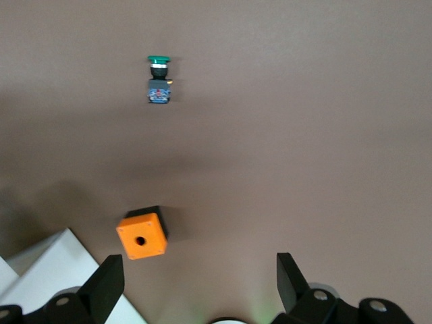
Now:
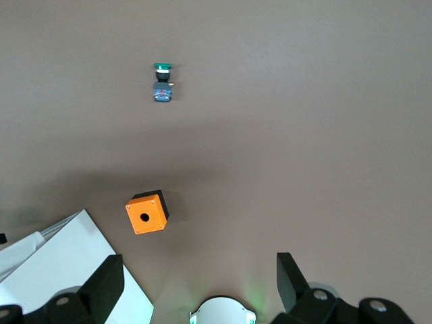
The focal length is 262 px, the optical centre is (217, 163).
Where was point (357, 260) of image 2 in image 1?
[379, 278]
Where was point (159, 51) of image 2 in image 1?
[154, 40]
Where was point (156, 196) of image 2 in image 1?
[154, 215]
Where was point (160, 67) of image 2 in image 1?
[155, 61]
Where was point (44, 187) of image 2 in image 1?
[19, 204]
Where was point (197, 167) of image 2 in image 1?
[201, 180]
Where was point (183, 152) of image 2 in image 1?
[184, 163]
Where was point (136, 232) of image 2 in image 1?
[131, 257]
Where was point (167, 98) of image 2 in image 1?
[164, 99]
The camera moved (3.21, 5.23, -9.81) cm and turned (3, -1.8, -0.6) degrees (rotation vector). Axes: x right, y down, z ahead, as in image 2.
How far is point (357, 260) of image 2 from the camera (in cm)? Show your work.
In image 1: (379, 278)
Lens distortion: small
With the camera's turn undone = (379, 278) rotated by (-3, 1.8, 0.6) degrees = (394, 299)
Shift in y = 299 - 260 = 39 px
Pixels from centre = 299 - 163 = 136 px
Depth = (focal length * move down - pixels from centre * move ahead) / shift = (262 * 5.23 - 136 * (-9.81)) / 39 = (1370.26 - (-1334.16)) / 39 = 2704.42 / 39 = 69.3 cm
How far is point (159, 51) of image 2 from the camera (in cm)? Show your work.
In image 1: (154, 40)
Lens distortion: small
With the camera's turn undone = (154, 40) rotated by (-3, 1.8, 0.6) degrees = (165, 57)
Shift in x = 165 - 159 = 6 px, too small to triangulate
Estimated depth: about 56.0 cm
